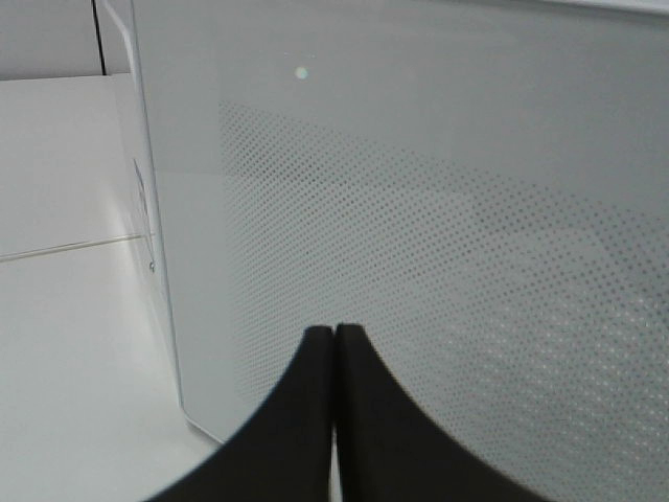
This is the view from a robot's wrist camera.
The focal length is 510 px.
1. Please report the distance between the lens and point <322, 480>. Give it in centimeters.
6.4 centimeters
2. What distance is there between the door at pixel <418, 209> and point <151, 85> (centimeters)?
12.5 centimeters
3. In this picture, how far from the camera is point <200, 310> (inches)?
9.9 inches
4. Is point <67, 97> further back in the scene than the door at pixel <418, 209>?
yes
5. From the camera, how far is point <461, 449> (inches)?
2.8 inches
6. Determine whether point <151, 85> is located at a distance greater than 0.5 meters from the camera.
no
